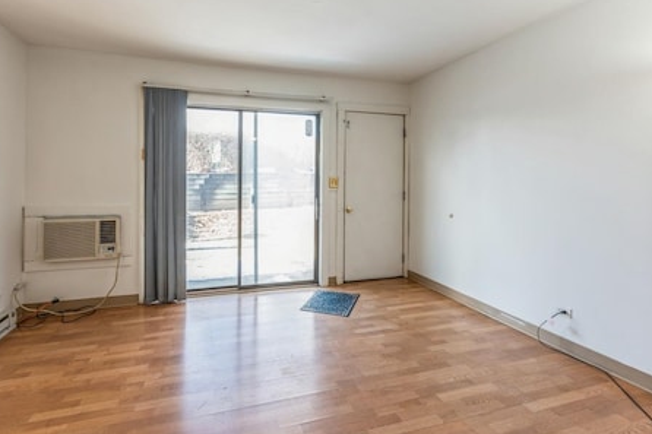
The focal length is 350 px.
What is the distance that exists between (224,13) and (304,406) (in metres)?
2.76

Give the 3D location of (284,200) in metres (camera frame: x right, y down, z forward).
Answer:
(-0.54, -0.21, 4.19)

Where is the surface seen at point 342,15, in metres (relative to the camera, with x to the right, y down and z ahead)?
(0.11, -1.57, 2.64)

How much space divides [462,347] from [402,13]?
263 centimetres

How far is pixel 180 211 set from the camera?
355 centimetres

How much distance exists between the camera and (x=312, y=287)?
4.31m

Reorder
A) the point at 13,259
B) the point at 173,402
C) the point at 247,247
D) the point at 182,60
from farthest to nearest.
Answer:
1. the point at 247,247
2. the point at 182,60
3. the point at 13,259
4. the point at 173,402

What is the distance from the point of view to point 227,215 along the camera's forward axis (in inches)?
154

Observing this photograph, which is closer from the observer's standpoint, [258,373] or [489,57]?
[258,373]

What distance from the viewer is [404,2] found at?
2487mm

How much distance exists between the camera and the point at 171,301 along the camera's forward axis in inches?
141

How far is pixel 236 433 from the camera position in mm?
1807

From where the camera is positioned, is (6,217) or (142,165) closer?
(6,217)

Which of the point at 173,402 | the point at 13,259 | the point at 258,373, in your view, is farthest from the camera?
the point at 13,259

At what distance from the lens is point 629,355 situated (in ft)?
8.35

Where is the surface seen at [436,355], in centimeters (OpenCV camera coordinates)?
(79, 102, 276)

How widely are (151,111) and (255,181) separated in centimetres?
133

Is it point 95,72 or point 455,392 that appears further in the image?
point 95,72

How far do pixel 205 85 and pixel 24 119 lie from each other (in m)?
1.74

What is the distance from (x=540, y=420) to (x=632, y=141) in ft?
5.92

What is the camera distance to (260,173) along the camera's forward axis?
4018 mm

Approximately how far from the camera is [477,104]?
11.8 feet

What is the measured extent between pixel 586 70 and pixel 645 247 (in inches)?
49.5
